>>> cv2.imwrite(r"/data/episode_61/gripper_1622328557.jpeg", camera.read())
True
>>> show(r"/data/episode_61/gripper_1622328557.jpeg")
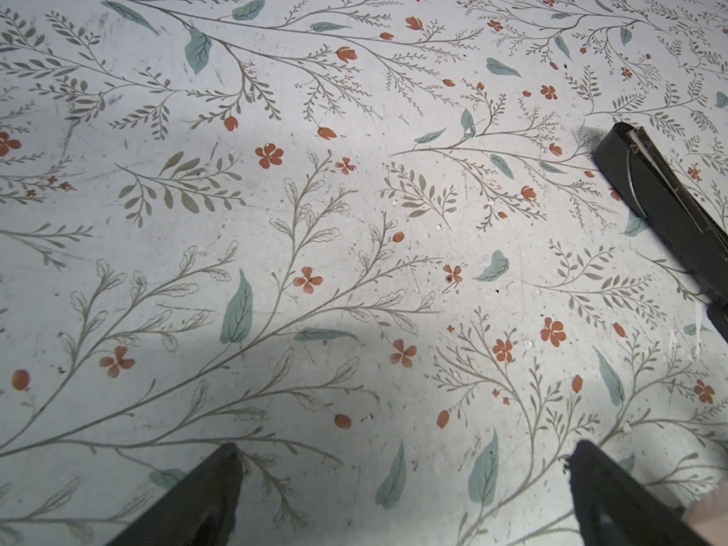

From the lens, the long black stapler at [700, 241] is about twenty centimetres away.
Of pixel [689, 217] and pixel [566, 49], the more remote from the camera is pixel [566, 49].
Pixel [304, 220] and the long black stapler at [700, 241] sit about twenty-six centimetres from each other.
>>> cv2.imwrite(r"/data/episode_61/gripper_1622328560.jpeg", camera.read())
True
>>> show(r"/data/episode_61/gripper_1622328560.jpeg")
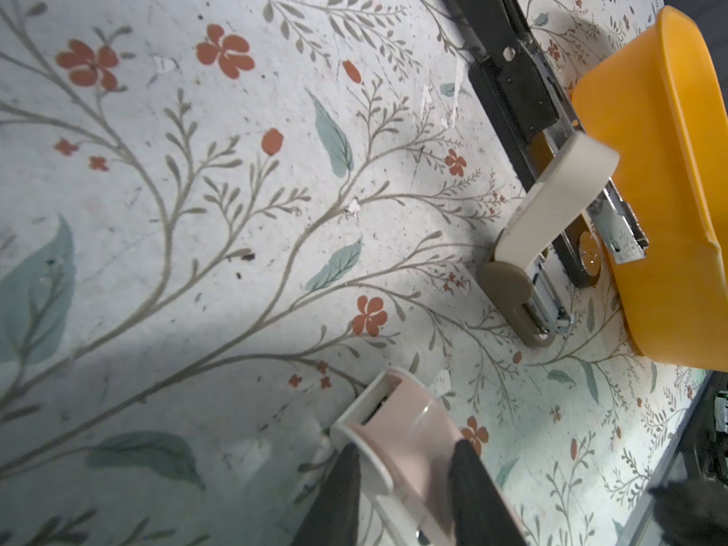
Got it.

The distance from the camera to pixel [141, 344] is nine centimetres.
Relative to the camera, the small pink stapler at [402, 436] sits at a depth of nine centimetres.
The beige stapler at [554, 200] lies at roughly eleven centimetres from the camera.
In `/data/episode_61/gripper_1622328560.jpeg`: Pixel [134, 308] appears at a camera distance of nine centimetres.
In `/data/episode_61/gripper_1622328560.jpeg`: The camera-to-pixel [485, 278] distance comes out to sixteen centimetres.
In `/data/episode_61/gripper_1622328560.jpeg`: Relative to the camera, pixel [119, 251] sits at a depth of nine centimetres.
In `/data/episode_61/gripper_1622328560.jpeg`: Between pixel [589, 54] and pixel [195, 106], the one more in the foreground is pixel [195, 106].
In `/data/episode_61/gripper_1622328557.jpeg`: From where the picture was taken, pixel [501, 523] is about fifteen centimetres away.
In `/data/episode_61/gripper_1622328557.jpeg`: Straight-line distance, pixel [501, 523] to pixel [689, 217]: twenty-two centimetres.
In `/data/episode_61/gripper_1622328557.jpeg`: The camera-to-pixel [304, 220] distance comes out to twenty centimetres.
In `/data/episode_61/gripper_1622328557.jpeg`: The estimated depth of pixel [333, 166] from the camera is twenty-one centimetres.
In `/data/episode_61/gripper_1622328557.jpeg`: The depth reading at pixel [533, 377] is eighteen centimetres.
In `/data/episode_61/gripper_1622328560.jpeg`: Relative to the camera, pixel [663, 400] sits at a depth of twenty-six centimetres.
